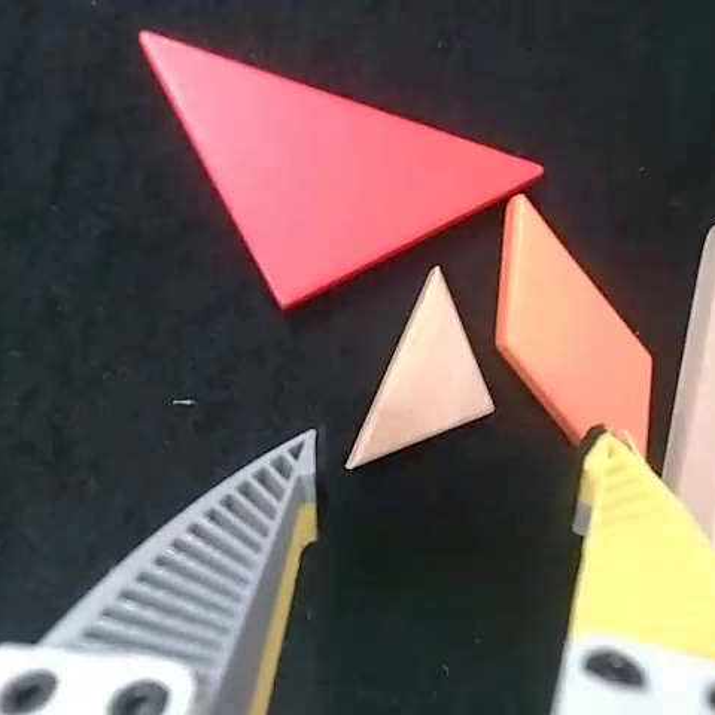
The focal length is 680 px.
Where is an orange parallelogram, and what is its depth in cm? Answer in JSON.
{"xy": [571, 326], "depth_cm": 15.9}
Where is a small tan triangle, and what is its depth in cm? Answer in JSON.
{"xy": [425, 382], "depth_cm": 15.4}
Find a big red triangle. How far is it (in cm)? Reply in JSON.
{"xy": [332, 180], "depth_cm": 15.5}
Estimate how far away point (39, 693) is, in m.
0.07
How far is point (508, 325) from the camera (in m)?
0.16
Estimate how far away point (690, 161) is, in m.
0.17
